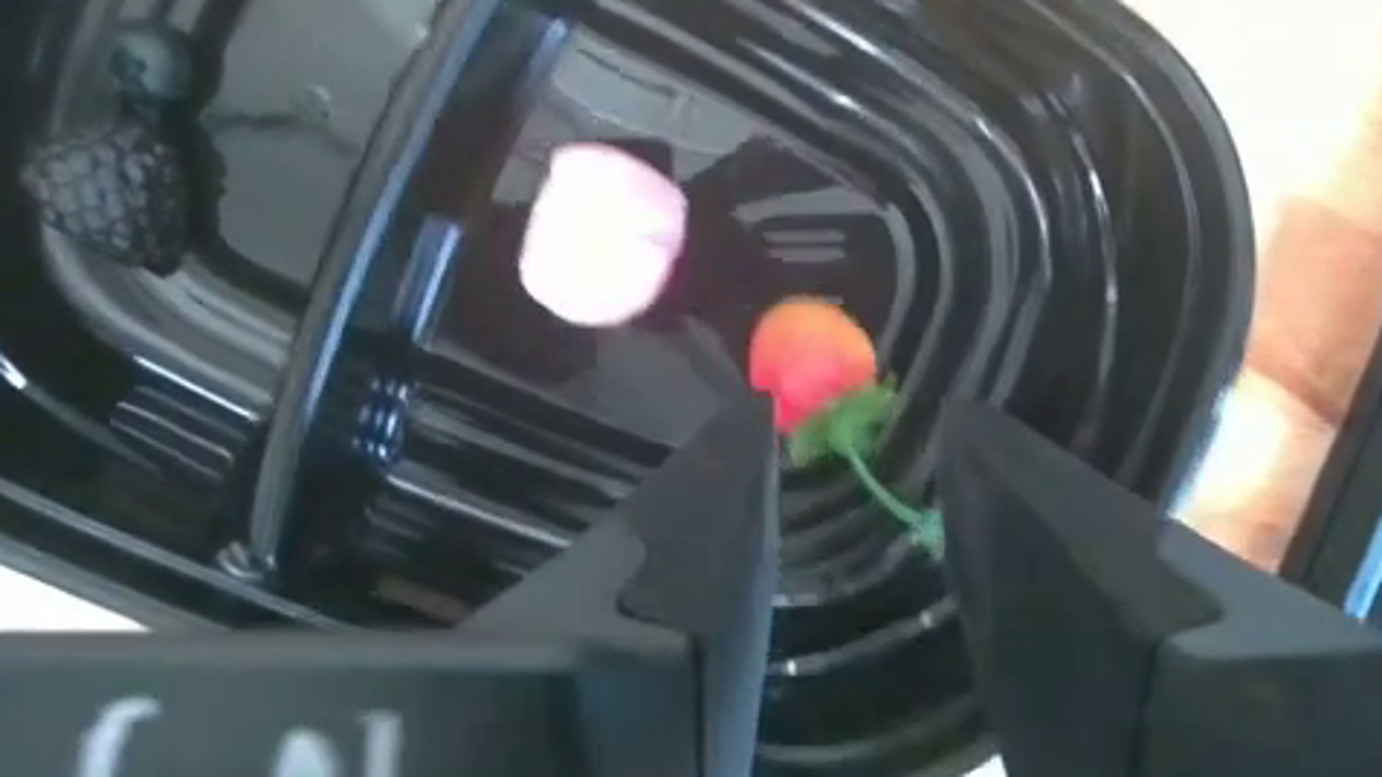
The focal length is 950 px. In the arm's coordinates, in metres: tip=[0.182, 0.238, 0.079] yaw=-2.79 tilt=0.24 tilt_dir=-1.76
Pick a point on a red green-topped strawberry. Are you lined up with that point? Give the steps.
Red green-topped strawberry: at (812, 360)
Going straight down, the gripper lands at: (777, 293)
Error right in the image ≈ 0.006 m
Error up in the image ≈ -0.011 m
Image right, in the arm's axes = (cos(yaw), sin(yaw)) = (cos(-2.79), sin(-2.79)) = (-0.939, -0.344)
Image up, in the arm's axes = (-sin(yaw), cos(yaw)) = (0.344, -0.939)
Move = error right × image right + error up × image up = 0.006 × (-0.939, -0.344) + (-0.011) × (0.344, -0.939) = (-0.009, 0.008) m
Target = tip + move = (0.182, 0.238) + (-0.009, 0.008) = (0.173, 0.246) m
Distance to move = √((-0.009)² + 0.008²) = 0.012 m
Lined up (within 0.02 m)? 0.012 < 0.02, so yes
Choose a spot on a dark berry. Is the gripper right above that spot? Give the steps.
Dark berry: at (114, 178)
Going straight down, the gripper lands at: (777, 293)
Error right in the image ≈ -0.115 m
Error up in the image ≈ 0.025 m
Image right, in the arm's axes = (cos(yaw), sin(yaw)) = (cos(-2.79), sin(-2.79)) = (-0.939, -0.344)
Image up, in the arm's axes = (-sin(yaw), cos(yaw)) = (0.344, -0.939)
Move = error right × image right + error up × image up = -0.115 × (-0.939, -0.344) + 0.025 × (0.344, -0.939) = (0.117, 0.016) m
Target = tip + move = (0.182, 0.238) + (0.117, 0.016) = (0.299, 0.254) m
Distance to move = √(0.117² + 0.016²) = 0.118 m
Lined up (within 0.02 m)? 0.118 ≥ 0.02, so no
